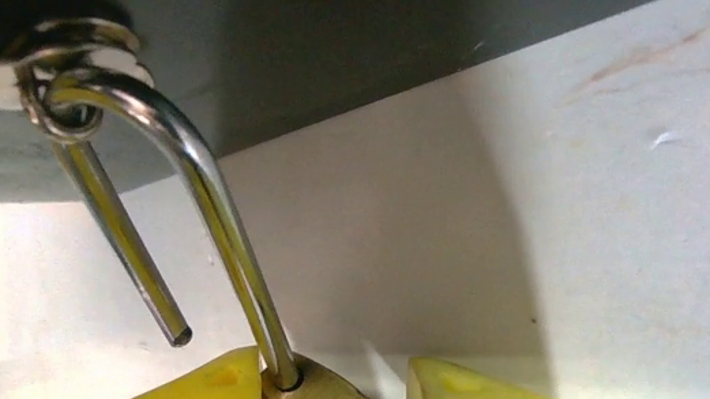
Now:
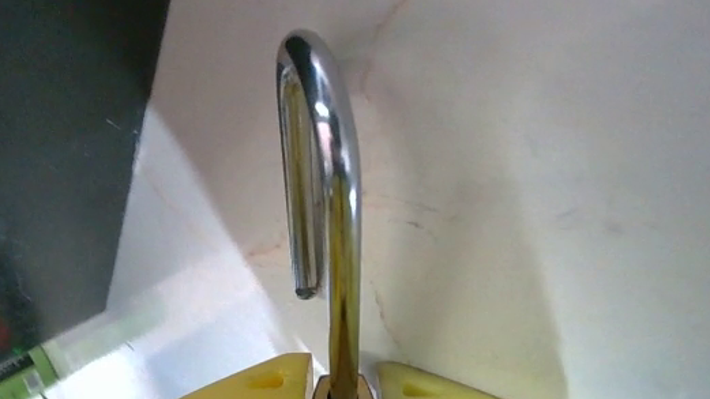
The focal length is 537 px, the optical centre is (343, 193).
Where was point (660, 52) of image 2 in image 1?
out of view
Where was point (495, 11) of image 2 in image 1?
out of view
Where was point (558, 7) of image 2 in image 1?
out of view
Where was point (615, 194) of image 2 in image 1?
out of view
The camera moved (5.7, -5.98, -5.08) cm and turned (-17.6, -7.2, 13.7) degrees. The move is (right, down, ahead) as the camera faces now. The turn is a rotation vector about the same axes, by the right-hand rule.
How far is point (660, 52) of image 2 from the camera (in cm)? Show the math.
In image 1: out of view, so can't triangulate
Estimated depth: about 4.4 cm
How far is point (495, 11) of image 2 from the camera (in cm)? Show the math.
In image 1: out of view, so can't triangulate
Estimated depth: about 5.3 cm
